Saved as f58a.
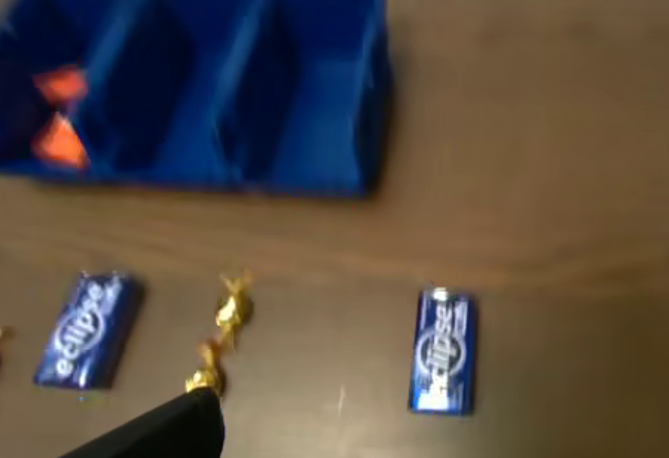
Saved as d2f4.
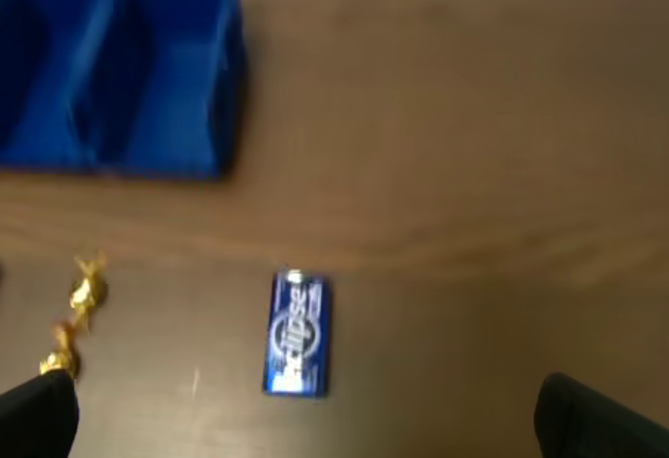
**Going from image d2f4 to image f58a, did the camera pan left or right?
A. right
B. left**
B. left

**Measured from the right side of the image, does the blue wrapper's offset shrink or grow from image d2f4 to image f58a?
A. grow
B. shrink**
B. shrink

